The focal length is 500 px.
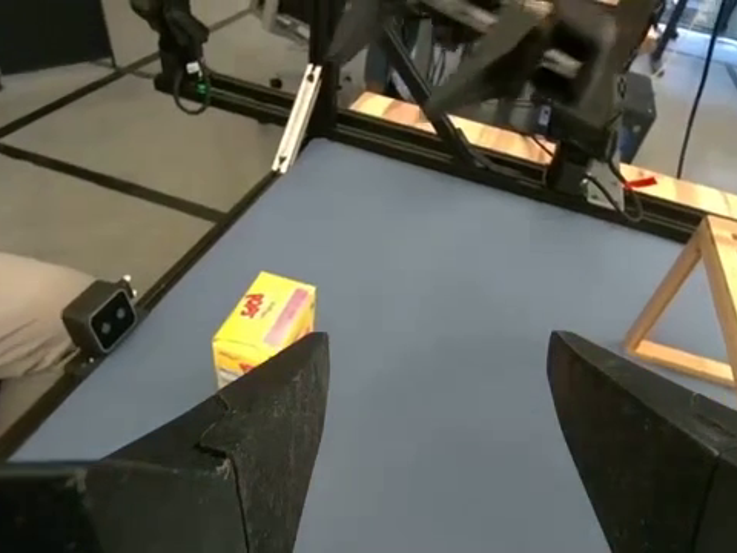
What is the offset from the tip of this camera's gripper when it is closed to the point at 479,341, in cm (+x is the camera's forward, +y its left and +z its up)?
(38.8, -9.4, -4.8)

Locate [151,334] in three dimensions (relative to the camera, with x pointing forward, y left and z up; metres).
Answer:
(0.469, 0.197, -0.052)

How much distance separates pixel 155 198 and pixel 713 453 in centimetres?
212.2

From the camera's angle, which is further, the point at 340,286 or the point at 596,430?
the point at 340,286

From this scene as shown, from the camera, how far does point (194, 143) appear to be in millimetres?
2289

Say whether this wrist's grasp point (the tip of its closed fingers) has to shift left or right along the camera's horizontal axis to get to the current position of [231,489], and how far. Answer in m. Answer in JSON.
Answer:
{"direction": "left", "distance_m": 0.035}

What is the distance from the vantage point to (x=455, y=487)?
0.390m

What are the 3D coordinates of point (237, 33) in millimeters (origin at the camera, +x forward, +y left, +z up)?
(3072, 795, 1487)

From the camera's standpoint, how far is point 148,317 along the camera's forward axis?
0.481 meters

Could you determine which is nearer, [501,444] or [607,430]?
[607,430]

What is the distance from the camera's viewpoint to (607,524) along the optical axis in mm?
81

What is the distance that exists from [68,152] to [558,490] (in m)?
2.341

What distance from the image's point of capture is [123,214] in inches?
74.14

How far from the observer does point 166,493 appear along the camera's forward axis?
0.048 meters

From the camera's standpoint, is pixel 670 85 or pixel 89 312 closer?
pixel 89 312

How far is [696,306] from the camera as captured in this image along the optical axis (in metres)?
0.562

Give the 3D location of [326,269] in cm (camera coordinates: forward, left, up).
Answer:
(55.0, 4.5, 0.8)

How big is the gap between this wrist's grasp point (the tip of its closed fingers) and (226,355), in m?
0.240

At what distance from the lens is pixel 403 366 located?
1.535 feet

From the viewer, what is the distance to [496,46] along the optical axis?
0.262m

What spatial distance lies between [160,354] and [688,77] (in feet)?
14.797

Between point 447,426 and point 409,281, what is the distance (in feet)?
0.571

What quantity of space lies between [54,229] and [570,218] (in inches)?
69.75

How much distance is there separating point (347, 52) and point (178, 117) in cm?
241.6

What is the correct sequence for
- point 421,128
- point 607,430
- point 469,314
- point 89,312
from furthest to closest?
point 421,128, point 469,314, point 89,312, point 607,430

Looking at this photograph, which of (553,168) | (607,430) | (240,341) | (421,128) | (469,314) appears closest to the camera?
(607,430)

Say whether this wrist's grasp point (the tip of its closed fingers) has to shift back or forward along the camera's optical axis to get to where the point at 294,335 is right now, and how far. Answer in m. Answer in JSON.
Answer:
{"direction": "forward", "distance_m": 0.231}
